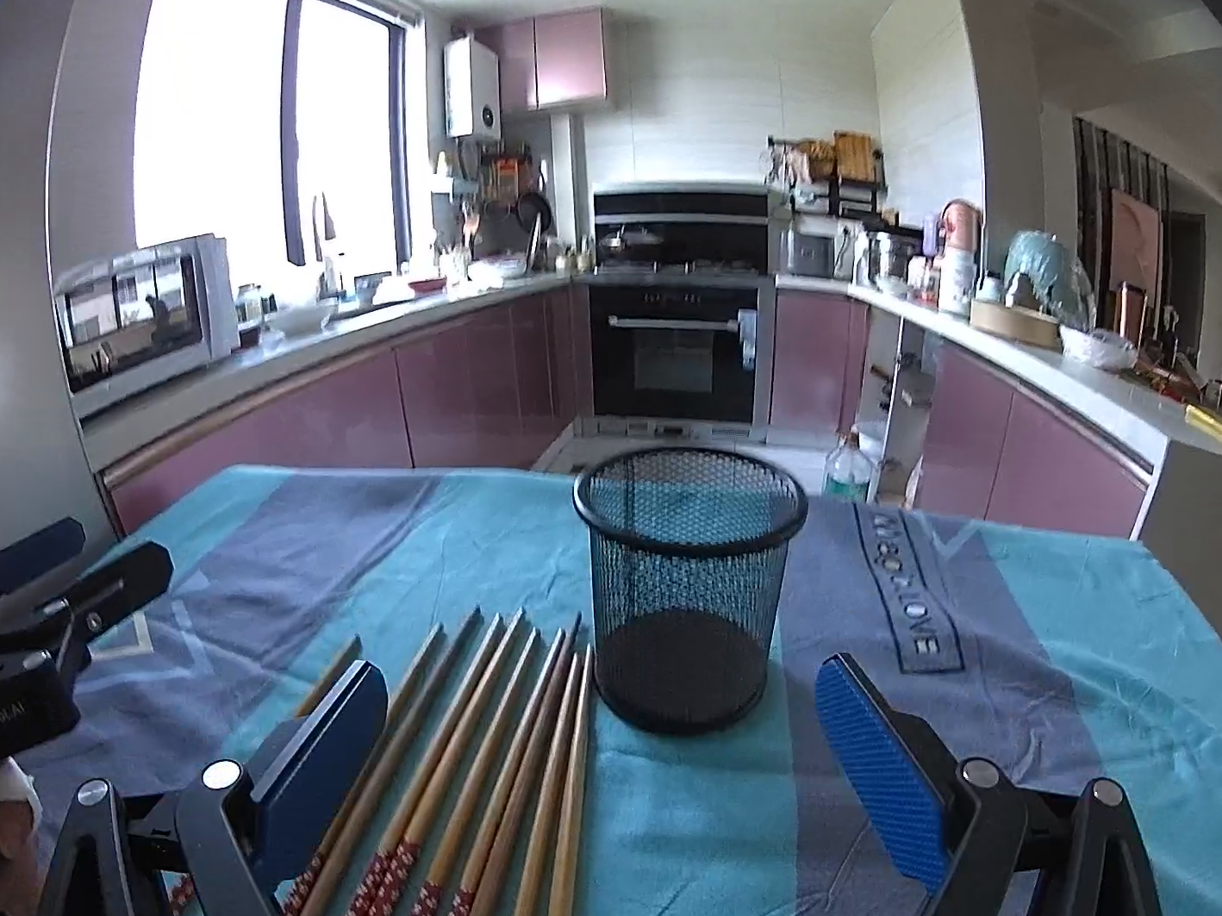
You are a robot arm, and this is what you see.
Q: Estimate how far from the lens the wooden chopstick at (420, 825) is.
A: 0.17m
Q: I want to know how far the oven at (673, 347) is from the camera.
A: 2.26m
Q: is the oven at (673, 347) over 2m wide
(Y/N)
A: N
